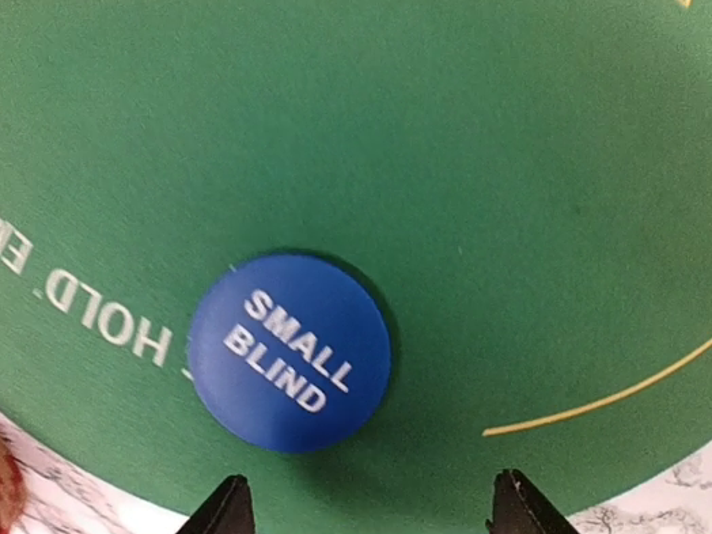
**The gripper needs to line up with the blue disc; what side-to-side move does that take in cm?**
left: 1.9 centimetres

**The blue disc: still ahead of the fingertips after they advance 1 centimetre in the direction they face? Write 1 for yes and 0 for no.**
1

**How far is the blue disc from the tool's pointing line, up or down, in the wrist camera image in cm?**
up: 2.4 centimetres

